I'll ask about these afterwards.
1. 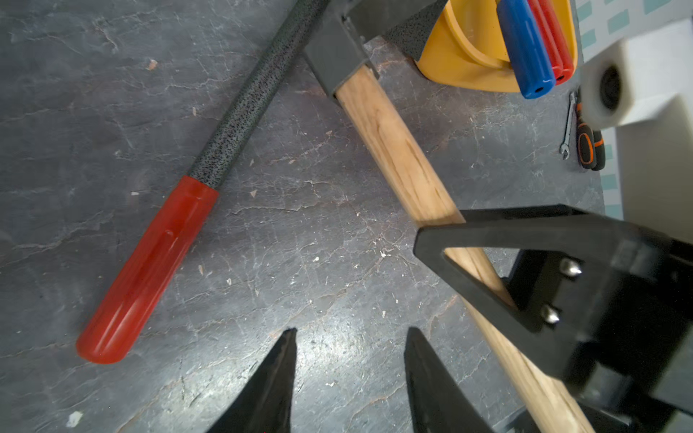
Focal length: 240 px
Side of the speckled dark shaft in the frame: left.
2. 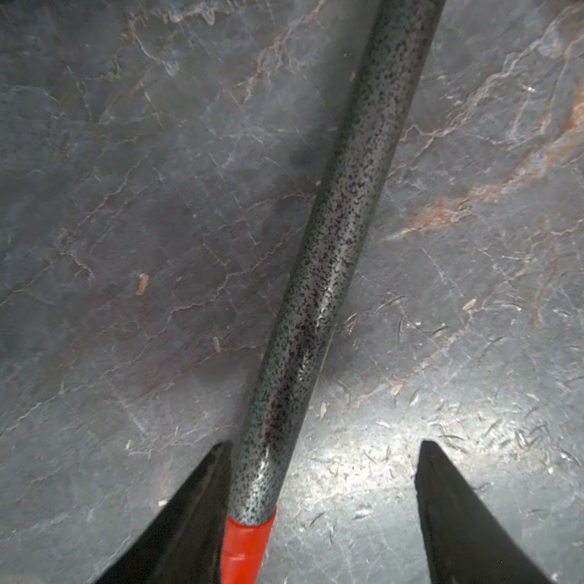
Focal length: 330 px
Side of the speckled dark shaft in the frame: right.
